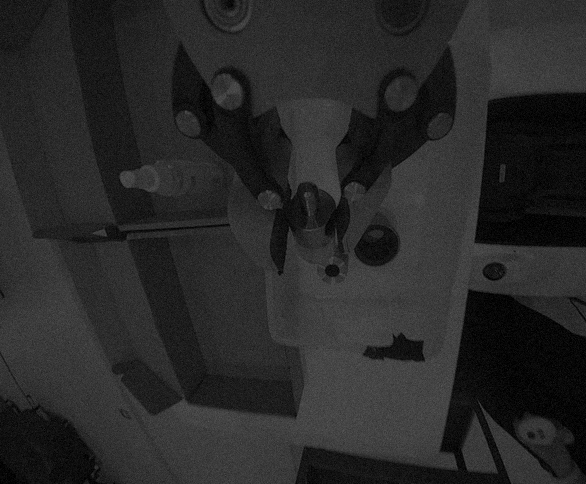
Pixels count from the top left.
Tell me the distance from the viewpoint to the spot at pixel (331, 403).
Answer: about 415 millimetres
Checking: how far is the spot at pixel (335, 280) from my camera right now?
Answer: about 291 millimetres
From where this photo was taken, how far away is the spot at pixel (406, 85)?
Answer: about 55 millimetres
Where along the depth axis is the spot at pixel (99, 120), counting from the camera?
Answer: about 303 millimetres
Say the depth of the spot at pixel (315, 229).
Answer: about 113 millimetres
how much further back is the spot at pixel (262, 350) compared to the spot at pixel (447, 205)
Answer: about 174 millimetres
